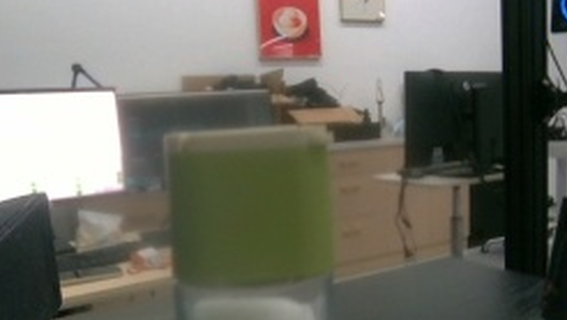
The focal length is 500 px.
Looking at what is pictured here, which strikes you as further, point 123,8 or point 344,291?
point 123,8

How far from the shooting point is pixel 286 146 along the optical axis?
0.171 meters

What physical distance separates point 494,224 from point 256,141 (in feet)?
12.491

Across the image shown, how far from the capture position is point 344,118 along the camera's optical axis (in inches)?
123.89

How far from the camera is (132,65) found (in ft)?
9.650

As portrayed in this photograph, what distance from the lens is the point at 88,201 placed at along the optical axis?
61.68 inches

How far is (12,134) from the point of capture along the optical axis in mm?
1421

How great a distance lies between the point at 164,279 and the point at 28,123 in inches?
26.29

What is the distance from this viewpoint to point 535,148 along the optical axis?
4.466 feet

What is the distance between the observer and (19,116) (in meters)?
1.435

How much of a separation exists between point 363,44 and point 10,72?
2346 millimetres

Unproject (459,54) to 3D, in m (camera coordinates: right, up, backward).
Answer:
(1.394, 0.843, -4.125)

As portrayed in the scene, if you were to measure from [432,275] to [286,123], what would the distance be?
8.766 feet

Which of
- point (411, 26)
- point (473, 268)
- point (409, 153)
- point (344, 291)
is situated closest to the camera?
point (344, 291)

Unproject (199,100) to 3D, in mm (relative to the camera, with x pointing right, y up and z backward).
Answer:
(-285, 200, -1672)

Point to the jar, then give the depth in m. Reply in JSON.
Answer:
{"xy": [254, 279], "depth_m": 0.169}

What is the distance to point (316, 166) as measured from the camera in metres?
0.175

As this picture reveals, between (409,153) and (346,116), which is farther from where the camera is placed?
(346,116)
